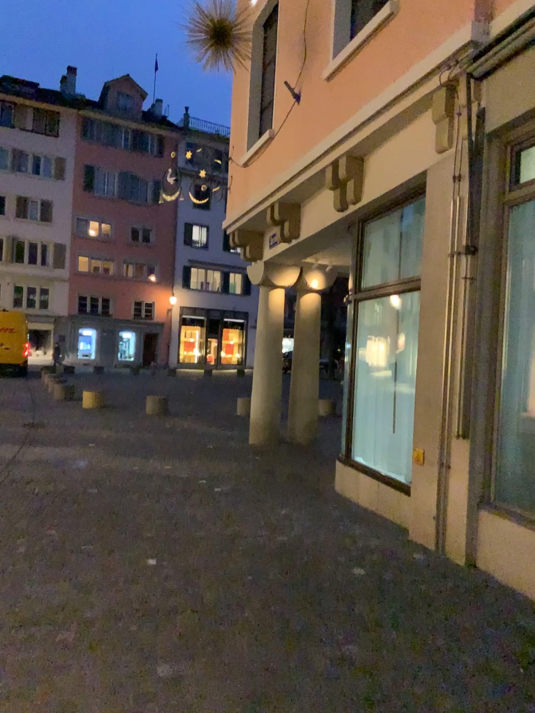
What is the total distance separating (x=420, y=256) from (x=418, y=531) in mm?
2053

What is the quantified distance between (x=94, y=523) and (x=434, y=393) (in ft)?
9.02

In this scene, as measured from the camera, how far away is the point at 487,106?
3.83 m

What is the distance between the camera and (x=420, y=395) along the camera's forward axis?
433 centimetres

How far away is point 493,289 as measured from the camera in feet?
13.0

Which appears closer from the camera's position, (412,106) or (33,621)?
(33,621)

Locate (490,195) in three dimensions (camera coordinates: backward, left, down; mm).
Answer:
(-3953, -1496, -1027)

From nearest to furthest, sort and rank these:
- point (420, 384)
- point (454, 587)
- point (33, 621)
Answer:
1. point (33, 621)
2. point (454, 587)
3. point (420, 384)

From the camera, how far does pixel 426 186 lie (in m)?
4.45

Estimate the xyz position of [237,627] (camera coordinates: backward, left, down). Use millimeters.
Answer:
(-2904, 145, 1364)

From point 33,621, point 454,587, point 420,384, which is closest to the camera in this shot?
point 33,621

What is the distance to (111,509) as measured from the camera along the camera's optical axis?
16.3 ft

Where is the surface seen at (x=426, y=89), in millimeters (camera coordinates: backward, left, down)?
(-4363, -1179, -1914)

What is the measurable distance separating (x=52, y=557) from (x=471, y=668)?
2.59 m

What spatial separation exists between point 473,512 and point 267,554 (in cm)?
141

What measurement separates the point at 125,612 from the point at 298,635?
0.90m

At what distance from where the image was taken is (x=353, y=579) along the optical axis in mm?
3551

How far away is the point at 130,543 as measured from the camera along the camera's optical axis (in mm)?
4129

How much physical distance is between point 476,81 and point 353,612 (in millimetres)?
3360

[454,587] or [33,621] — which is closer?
[33,621]

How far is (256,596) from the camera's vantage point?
10.7 feet

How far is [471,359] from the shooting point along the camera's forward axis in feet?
13.2
